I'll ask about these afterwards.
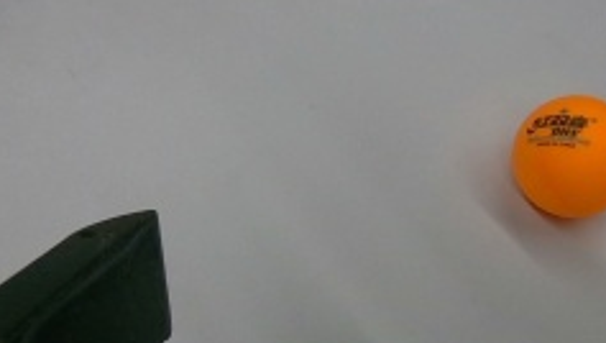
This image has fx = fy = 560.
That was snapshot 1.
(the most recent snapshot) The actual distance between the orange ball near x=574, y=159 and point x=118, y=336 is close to 13.2 centimetres.
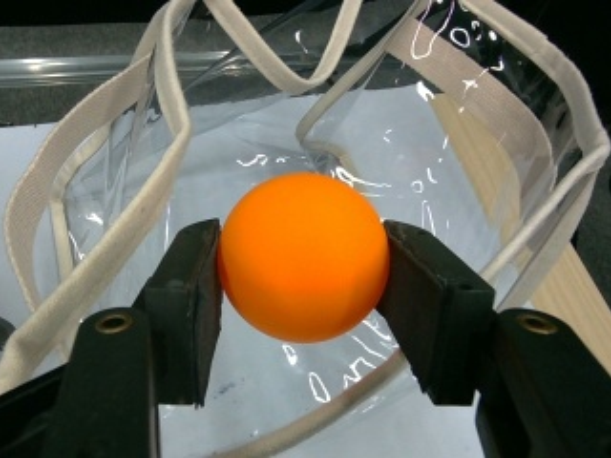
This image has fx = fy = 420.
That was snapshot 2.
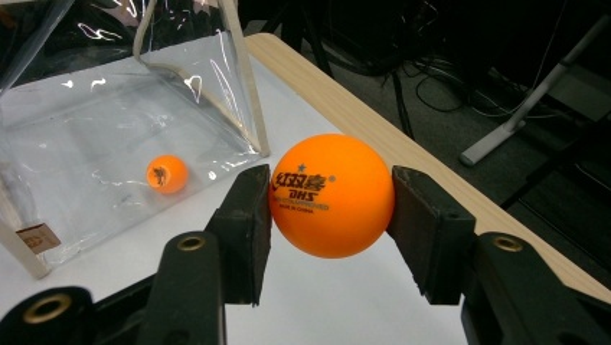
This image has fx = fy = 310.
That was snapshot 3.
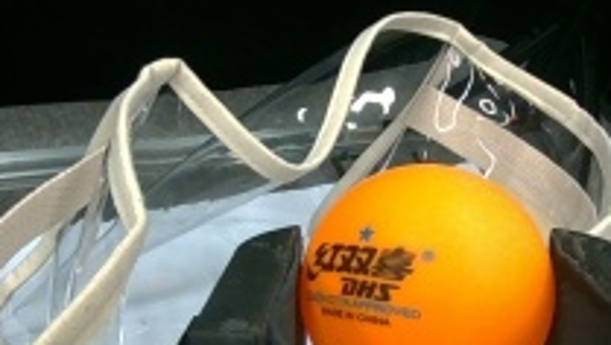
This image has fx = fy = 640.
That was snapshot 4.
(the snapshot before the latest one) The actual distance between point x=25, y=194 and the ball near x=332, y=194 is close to 36.7 centimetres.
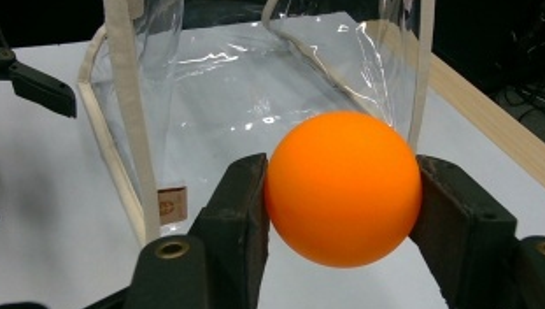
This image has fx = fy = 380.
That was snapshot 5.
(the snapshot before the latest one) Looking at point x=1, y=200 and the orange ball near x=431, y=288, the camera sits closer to the orange ball near x=431, y=288.
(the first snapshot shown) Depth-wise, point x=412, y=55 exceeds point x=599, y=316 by 5.9 centimetres.
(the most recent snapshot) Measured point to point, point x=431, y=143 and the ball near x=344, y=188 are 34.2 centimetres apart.
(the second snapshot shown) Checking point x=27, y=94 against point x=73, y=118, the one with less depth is point x=73, y=118.
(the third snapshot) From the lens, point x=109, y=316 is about 6.0 centimetres away.
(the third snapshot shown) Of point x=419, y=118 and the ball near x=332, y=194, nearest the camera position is the ball near x=332, y=194.
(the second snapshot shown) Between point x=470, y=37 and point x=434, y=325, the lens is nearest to point x=434, y=325.
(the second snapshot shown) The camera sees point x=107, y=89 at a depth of 16.7 centimetres.
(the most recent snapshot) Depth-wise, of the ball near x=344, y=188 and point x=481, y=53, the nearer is the ball near x=344, y=188.
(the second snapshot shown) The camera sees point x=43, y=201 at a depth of 14.6 centimetres.
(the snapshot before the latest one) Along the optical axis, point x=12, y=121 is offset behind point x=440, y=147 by 98.6 centimetres.
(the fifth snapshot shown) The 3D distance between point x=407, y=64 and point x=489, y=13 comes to 133.6 centimetres.
